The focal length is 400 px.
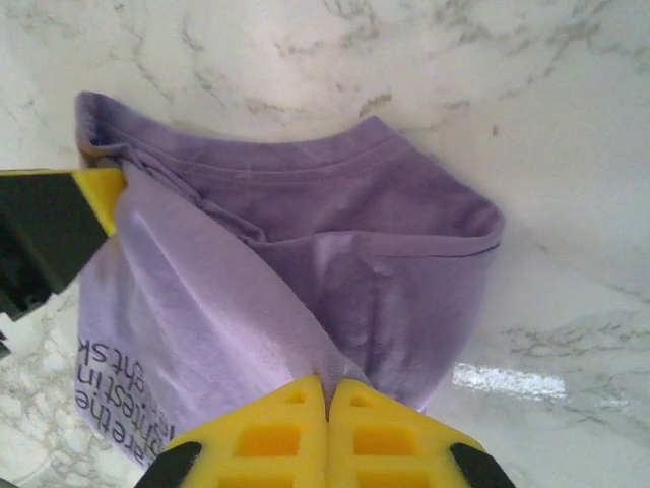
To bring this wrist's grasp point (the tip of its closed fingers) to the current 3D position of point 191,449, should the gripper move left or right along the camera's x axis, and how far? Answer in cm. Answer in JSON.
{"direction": "left", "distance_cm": 2.1}

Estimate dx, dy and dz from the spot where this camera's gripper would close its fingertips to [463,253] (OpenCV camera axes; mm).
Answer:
(53, -34, 60)

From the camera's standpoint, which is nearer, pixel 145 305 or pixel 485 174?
pixel 485 174

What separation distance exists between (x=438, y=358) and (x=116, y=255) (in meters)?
0.17

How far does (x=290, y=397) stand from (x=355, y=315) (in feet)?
0.29

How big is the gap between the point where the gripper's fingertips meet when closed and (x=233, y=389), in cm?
11.2

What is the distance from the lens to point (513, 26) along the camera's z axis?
136 mm

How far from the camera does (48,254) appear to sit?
0.575 ft

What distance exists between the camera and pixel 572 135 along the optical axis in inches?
5.32

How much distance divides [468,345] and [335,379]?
0.313ft

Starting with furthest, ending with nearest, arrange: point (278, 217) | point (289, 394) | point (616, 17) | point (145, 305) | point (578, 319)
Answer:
point (145, 305) > point (278, 217) > point (578, 319) > point (616, 17) > point (289, 394)

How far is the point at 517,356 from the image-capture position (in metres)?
0.16

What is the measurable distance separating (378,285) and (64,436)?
32.7 centimetres

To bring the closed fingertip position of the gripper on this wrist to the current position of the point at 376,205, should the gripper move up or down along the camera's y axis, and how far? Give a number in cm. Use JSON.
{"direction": "up", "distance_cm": 5.3}

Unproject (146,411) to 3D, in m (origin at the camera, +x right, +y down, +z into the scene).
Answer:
(-0.102, 0.094, 0.228)

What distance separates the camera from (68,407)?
0.32 metres

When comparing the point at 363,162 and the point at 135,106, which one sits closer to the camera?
the point at 363,162

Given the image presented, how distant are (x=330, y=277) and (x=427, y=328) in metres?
0.04

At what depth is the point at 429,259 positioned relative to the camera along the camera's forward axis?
15.8 cm

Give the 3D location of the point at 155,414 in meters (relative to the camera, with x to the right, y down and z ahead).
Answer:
(-0.096, 0.094, 0.225)

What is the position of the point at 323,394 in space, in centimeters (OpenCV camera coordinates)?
(0.0, 3.0, 8.2)

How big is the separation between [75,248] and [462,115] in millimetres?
181

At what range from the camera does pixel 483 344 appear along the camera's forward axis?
16.3 cm

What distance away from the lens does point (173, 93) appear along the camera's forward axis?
0.680ft

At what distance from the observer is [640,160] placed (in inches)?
5.05

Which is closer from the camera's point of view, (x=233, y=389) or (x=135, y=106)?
(x=233, y=389)

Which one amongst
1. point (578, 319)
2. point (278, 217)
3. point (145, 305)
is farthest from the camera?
point (145, 305)
